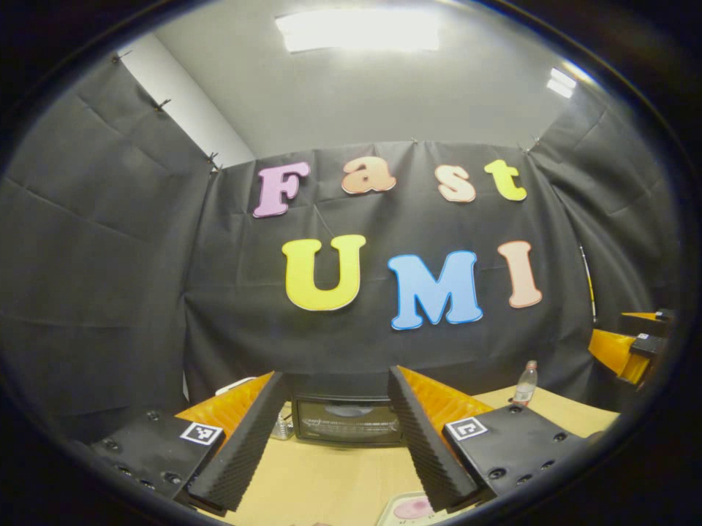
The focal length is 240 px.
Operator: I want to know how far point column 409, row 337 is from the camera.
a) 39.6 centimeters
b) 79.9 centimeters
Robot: b
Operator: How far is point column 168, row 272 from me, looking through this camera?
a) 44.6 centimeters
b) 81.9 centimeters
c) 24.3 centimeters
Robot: b
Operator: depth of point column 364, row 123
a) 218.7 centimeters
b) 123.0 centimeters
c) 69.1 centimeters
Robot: a
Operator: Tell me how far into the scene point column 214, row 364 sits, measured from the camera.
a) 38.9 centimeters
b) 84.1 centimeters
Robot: b
